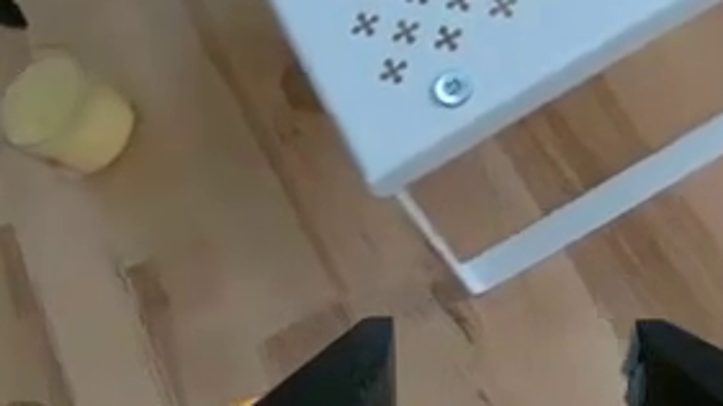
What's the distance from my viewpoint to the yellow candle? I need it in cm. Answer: 36.9 cm
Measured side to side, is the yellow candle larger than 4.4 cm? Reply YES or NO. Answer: YES
